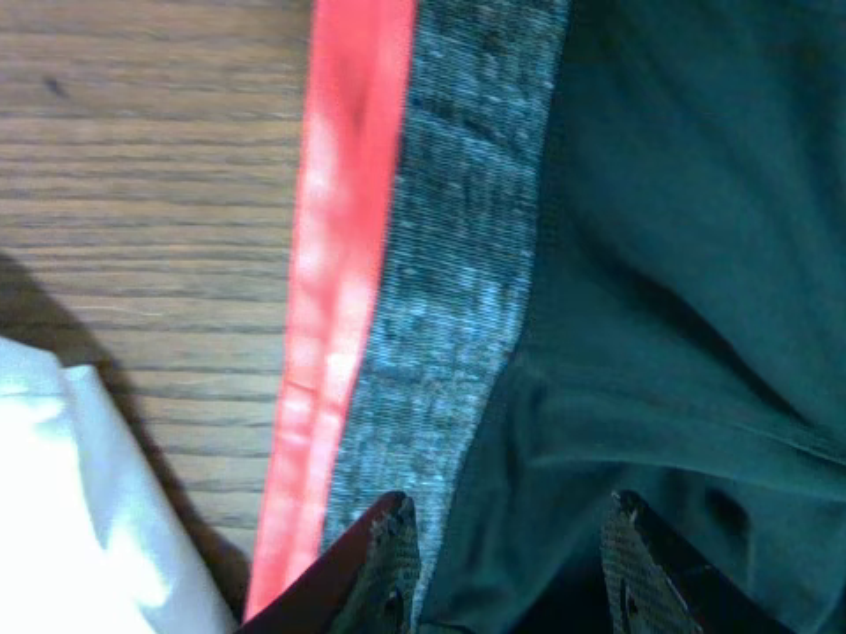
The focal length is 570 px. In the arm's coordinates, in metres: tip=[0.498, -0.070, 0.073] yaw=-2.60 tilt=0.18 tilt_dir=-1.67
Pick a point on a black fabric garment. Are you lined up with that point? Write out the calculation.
Black fabric garment: at (792, 363)
Spot straight below the gripper: (478, 348)
Offset right in the picture ≈ 0.099 m
Offset up in the picture ≈ -0.007 m
Picture right, in the arm's axes = (cos(yaw), sin(yaw)) = (cos(-2.60), sin(-2.60)) = (-0.857, -0.516)
Picture up, in the arm's axes = (-sin(yaw), cos(yaw)) = (0.516, -0.857)
Move = offset right × picture right + offset up × picture up = 0.099 × (-0.857, -0.516) + (-0.007) × (0.516, -0.857) = (-0.088, -0.045) m
New position = tip + move = (0.498, -0.070) + (-0.088, -0.045) = (0.410, -0.115) m
Length of the move = √((-0.088)² + (-0.045)²) = 0.099 m
Lined up (within 0.02 m)? 0.099 ≥ 0.02, so no
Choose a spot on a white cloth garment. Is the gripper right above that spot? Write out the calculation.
White cloth garment: at (74, 560)
Spot straight below the gripper: (478, 348)
Offset right in the picture ≈ -0.107 m
Offset up in the picture ≈ -0.045 m
Picture right, in the arm's axes = (cos(yaw), sin(yaw)) = (cos(-2.60), sin(-2.60)) = (-0.857, -0.516)
Picture up, in the arm's axes = (-sin(yaw), cos(yaw)) = (0.516, -0.857)
Move = offset right × picture right + offset up × picture up = -0.107 × (-0.857, -0.516) + (-0.045) × (0.516, -0.857) = (0.068, 0.094) m
New position = tip + move = (0.498, -0.070) + (0.068, 0.094) = (0.566, 0.024) m
Length of the move = √(0.068² + 0.094²) = 0.116 m
Lined up (within 0.02 m)? 0.116 ≥ 0.02, so no
